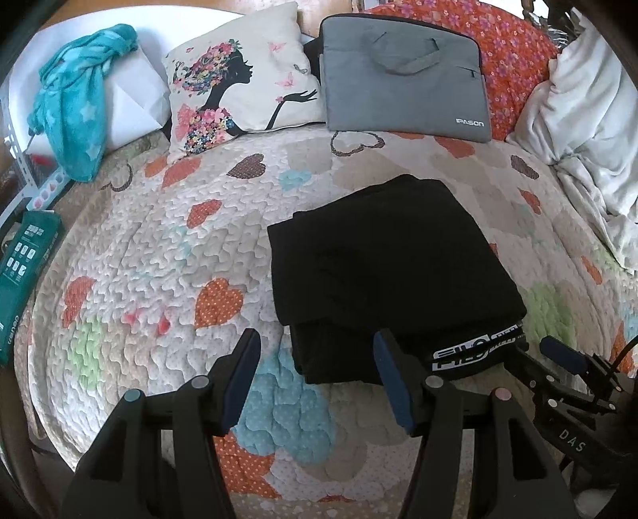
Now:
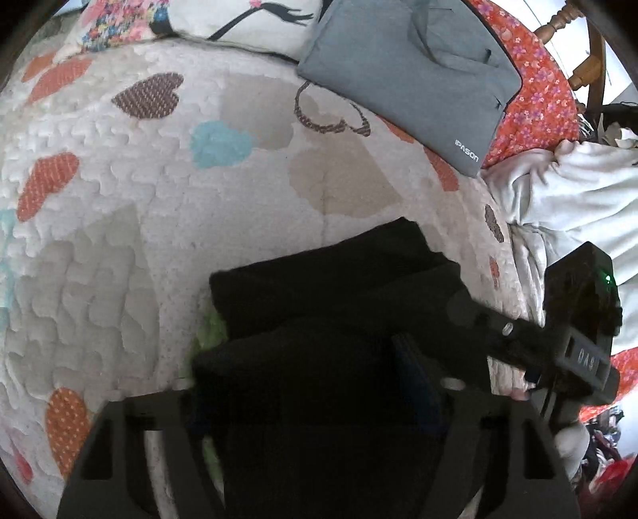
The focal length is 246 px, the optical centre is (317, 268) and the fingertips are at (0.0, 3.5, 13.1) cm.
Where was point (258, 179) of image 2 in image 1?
[317, 187]
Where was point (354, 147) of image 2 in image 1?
[372, 156]
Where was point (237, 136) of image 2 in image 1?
[302, 173]
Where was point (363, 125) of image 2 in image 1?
[378, 142]
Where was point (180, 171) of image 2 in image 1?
[277, 194]
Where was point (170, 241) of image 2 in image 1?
[277, 217]
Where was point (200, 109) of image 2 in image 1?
[279, 167]
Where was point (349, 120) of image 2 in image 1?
[367, 142]
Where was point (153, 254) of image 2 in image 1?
[270, 223]
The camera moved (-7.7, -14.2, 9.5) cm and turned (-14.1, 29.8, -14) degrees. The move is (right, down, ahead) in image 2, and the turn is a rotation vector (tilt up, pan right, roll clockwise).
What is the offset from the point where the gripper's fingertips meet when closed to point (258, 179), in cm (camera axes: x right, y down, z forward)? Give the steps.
In image 1: (317, 187)
Lens distortion: small
Corrected for the turn = (317, 187) rotated by (14.1, -29.8, 14) degrees = (203, 79)
Parallax in y = 79 - 179 = -100 px
Pixels from centre = 79 - 268 = -189 px
Depth = (focal length * move down - pixels from centre * move ahead) / parallax = (246 * (-14.2) - (-189) * 9.5) / (-100) = (-3493.2 - (-1795.5)) / (-100) = -1697.7 / (-100) = 17.0 cm
Right of the camera ≈ -4.3 cm
Down from the camera ≈ -6.6 cm
Offset = (right, down, depth) - fingertips = (-4.3, -6.6, 17.0) - (0.0, 3.5, 13.1) = (-4.3, -10.1, 3.9) cm
Would closing now pinch that exact spot? no
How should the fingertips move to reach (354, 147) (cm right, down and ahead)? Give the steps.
In image 1: (372, 156)
Lens distortion: too large to triangulate
Estimated depth ≈ 23.1 cm
Right of the camera ≈ 3.8 cm
Down from the camera ≈ -12.6 cm
Offset = (right, down, depth) - fingertips = (3.8, -12.6, 23.1) - (0.0, 3.5, 13.1) = (3.8, -16.1, 10.0) cm
Would closing now pinch that exact spot? no
